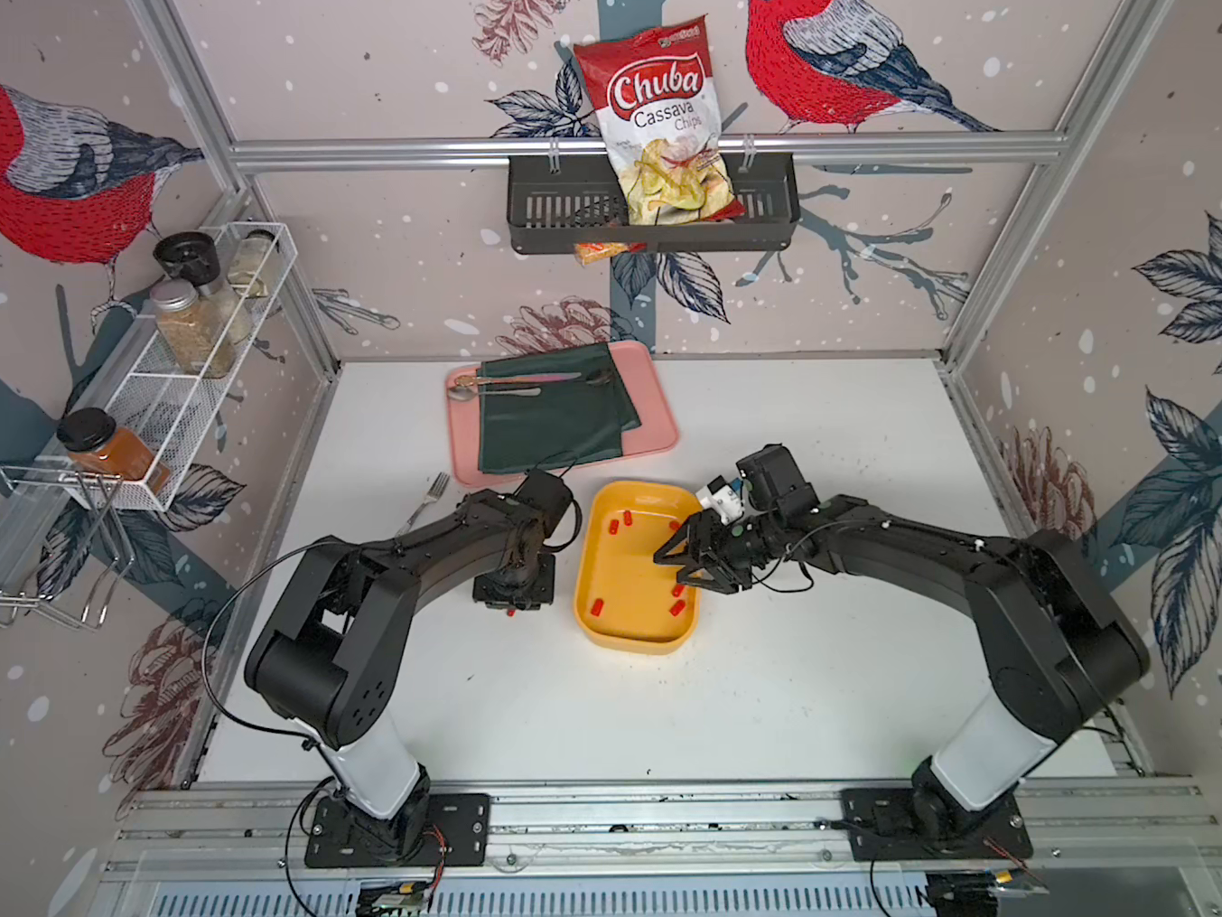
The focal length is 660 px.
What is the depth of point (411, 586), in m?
0.485
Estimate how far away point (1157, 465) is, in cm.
81.5
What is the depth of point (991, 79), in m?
0.906
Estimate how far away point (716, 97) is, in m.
0.879
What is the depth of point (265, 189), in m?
1.010
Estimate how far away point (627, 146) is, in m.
0.861
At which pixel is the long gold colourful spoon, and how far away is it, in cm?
(461, 380), 119.2 cm
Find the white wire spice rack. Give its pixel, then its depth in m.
(211, 302), 0.771 m
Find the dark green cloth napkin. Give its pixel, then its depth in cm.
(536, 426), 113.4 cm
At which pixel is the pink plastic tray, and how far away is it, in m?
(639, 366), 1.216 m
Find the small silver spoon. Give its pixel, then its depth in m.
(458, 391), 1.162 m
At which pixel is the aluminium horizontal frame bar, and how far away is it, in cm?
(244, 143), 94.1 cm
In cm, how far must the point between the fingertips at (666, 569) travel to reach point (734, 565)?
10.8
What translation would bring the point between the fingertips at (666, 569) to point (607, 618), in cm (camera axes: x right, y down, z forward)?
-7.8, 7.7, 3.8
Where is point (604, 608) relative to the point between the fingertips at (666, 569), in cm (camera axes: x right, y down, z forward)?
-8.2, 6.7, 5.0
